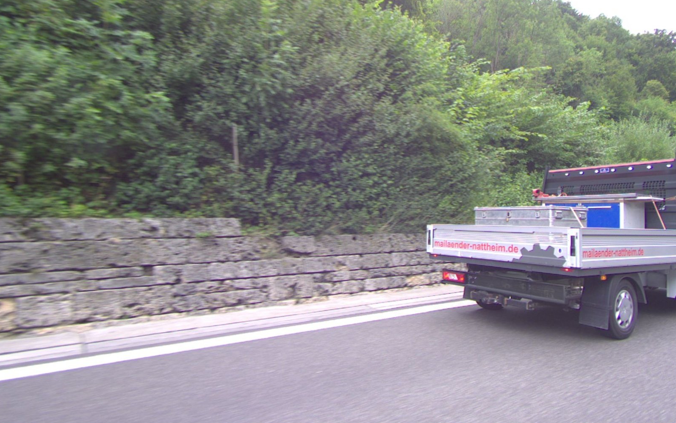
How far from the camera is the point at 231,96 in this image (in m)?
6.99

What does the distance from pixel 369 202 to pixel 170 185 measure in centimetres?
387

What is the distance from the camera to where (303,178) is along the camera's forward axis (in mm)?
7455

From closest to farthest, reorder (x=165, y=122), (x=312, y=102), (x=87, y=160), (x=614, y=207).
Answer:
(x=614, y=207) → (x=87, y=160) → (x=165, y=122) → (x=312, y=102)

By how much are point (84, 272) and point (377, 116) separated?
226 inches

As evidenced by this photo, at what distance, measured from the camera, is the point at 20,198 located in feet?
17.3

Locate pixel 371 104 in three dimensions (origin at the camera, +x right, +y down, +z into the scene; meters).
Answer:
(0.64, -1.98, 8.05)

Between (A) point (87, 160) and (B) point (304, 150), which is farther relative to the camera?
(B) point (304, 150)

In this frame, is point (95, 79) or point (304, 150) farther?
point (304, 150)

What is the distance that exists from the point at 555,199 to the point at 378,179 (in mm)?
3426

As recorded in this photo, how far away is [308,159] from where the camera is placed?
306 inches

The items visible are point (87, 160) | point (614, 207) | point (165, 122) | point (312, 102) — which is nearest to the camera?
point (614, 207)

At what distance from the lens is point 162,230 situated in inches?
234

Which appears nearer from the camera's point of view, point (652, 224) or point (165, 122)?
point (652, 224)

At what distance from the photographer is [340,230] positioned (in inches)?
301

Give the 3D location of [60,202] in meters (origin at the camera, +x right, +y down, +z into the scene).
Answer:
(-3.74, -0.12, 5.47)

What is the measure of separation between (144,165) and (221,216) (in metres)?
1.35

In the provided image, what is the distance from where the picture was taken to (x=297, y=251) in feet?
23.3

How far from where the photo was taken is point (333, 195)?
25.2 feet

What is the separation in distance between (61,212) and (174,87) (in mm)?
2571

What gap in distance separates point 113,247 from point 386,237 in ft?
11.9

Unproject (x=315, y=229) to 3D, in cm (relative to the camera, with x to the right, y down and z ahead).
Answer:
(-41, 31, 755)

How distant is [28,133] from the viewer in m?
5.36
